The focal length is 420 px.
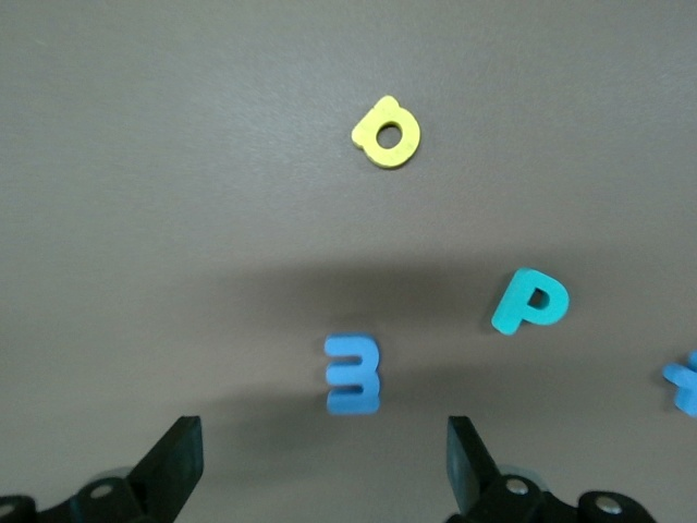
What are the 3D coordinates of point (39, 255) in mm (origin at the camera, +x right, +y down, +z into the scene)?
(-139, -5, 187)

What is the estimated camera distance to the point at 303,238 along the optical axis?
0.19 meters

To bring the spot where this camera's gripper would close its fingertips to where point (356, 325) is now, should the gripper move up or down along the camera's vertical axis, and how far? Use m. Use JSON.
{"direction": "up", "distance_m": 0.035}

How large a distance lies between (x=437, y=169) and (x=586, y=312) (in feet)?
0.31

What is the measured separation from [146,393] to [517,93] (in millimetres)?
215

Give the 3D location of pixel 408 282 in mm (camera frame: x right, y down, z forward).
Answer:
(26, 7, 190)

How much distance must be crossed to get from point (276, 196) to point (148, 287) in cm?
7.1

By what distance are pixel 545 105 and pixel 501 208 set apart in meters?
0.05

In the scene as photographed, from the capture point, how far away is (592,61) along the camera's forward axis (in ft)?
0.58

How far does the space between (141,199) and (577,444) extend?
0.23 meters

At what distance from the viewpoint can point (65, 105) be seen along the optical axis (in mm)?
178

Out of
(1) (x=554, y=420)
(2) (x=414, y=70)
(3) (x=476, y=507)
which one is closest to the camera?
(3) (x=476, y=507)

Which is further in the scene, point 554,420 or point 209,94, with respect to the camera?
point 554,420

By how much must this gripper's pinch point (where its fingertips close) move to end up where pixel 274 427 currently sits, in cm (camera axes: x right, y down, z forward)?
(-2.6, 1.4, 3.5)

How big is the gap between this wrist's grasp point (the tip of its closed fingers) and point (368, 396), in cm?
3.3

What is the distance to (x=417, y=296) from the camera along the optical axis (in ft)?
0.63

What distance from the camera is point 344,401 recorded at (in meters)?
0.19

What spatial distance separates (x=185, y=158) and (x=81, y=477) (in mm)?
161

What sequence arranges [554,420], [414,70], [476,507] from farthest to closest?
[554,420]
[414,70]
[476,507]

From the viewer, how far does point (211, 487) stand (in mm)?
203

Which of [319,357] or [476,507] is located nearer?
[476,507]

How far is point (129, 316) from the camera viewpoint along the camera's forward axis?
7.52 inches

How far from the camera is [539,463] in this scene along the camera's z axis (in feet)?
0.67

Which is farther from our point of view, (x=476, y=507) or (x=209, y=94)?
(x=209, y=94)

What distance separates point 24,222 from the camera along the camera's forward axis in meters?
0.18

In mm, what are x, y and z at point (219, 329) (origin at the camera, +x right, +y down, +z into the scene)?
(-60, 29, 192)

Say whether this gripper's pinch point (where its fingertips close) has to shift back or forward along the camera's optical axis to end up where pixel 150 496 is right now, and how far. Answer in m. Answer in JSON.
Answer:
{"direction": "back", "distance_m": 0.051}
